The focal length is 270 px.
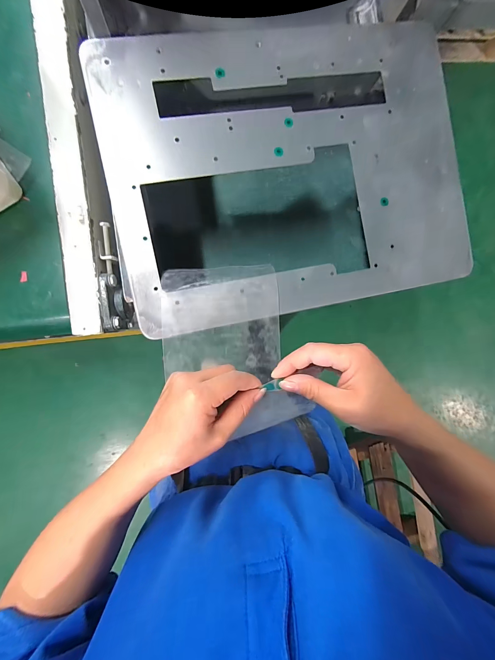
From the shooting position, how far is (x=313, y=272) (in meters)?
0.35

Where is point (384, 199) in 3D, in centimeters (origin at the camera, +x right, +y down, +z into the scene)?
(18.3, -17.4, 35.9)

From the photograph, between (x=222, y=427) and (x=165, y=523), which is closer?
(x=222, y=427)

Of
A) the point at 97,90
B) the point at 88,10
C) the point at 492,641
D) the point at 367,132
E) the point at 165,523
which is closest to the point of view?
the point at 492,641

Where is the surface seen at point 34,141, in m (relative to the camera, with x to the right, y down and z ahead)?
(-0.330, -0.292, 0.416)

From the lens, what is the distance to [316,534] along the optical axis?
0.629 ft

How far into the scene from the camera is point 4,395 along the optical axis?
3.806 feet

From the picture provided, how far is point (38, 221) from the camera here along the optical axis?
418mm

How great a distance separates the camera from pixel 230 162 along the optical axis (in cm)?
33.2

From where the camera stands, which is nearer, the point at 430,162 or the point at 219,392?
the point at 219,392

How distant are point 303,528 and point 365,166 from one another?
40.7cm

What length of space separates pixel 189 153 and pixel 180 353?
0.786 feet

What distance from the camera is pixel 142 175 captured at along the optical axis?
1.033 ft

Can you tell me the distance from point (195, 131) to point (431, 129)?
0.32 meters

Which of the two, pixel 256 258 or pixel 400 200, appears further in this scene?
pixel 256 258

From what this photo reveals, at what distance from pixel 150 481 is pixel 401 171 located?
0.46 m

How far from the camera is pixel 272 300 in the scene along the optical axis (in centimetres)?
33.3

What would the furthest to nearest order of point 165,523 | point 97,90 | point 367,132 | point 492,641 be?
1. point 367,132
2. point 97,90
3. point 165,523
4. point 492,641

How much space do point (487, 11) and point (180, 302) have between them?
1.94 meters

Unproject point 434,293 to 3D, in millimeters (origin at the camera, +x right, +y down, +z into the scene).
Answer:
(883, -173, 1275)

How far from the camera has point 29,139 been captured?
0.42 metres

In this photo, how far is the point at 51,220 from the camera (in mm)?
418

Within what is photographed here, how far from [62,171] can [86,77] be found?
16.2cm
